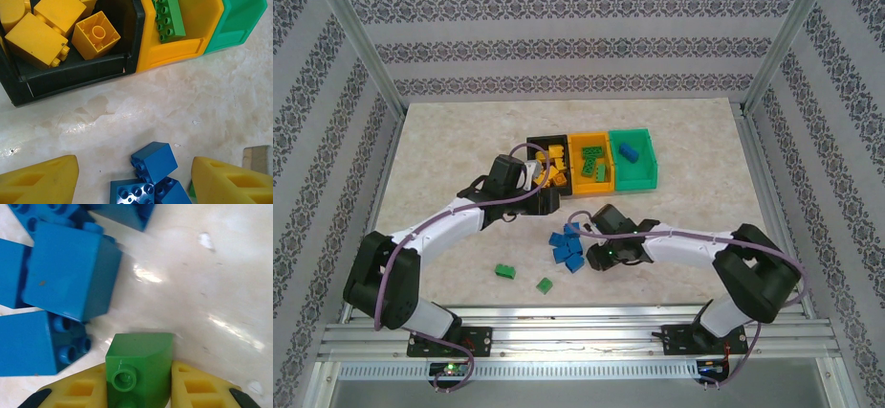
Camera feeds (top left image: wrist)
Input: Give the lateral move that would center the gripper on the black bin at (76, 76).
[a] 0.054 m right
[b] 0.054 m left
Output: b
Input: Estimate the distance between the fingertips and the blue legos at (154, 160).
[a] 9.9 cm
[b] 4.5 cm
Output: a
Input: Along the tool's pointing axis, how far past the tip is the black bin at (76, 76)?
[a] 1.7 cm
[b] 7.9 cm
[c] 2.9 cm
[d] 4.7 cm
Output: b
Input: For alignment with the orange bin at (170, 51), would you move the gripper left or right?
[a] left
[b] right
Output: b
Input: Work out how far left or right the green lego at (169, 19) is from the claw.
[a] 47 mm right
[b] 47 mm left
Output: a
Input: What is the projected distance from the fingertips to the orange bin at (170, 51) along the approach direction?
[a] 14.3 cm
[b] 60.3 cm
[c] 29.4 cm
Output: a
